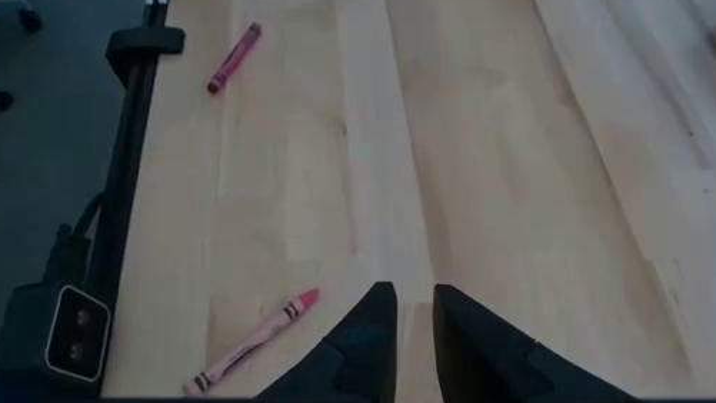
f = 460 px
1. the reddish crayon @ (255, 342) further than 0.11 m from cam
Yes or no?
yes
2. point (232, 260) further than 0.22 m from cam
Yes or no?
yes
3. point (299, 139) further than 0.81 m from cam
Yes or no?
no
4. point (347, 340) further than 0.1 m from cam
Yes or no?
no
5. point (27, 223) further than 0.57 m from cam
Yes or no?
yes
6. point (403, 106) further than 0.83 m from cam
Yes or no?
no
